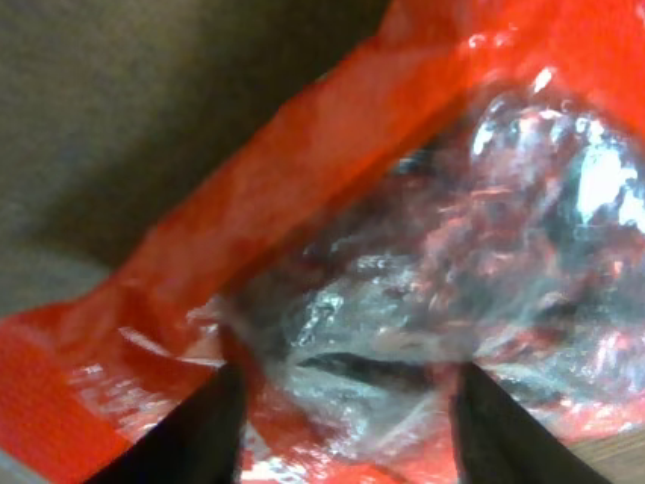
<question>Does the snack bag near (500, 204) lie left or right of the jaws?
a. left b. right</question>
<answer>b</answer>
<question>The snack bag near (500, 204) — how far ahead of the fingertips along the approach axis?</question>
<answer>10 mm</answer>
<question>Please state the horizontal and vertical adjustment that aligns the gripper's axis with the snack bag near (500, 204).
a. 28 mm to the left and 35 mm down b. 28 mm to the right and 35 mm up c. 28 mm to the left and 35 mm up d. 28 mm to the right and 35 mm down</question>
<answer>b</answer>
